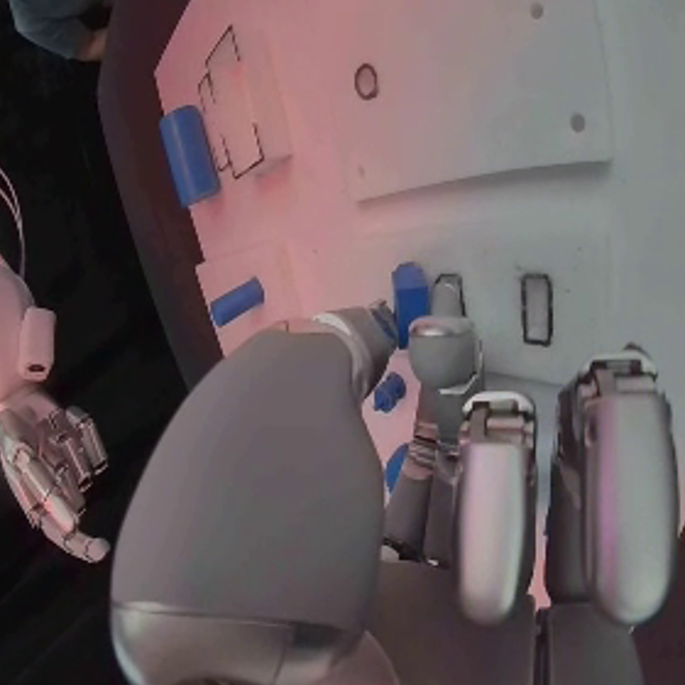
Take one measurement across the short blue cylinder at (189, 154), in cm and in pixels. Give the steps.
Physical size ≈ 6.0 cm
Opposite edges: (176, 108), (202, 200)
Size in pixels = √((202 − 176)² + (200 − 108)²) = 96 px
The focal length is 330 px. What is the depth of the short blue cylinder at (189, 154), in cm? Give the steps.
Distance = focal length × physical size / size in pixels = 330 × 6.0 / 96 = 20.6 cm
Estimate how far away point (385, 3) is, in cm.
10.0
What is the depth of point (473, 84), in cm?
9.5
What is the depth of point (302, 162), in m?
0.17
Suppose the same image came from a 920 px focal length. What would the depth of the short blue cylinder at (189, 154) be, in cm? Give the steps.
Distance = focal length × physical size / size in pixels = 920 × 6.0 / 96 = 57.5 cm
